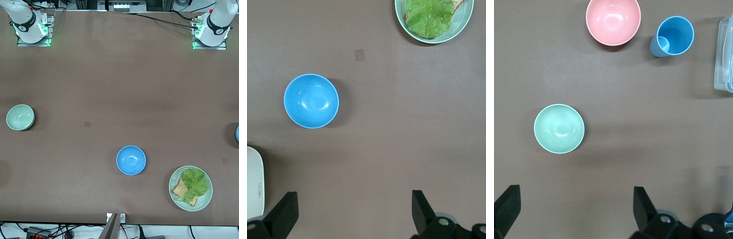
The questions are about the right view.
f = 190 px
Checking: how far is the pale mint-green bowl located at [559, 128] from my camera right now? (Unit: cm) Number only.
55.3
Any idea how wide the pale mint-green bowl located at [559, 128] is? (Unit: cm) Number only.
13.7
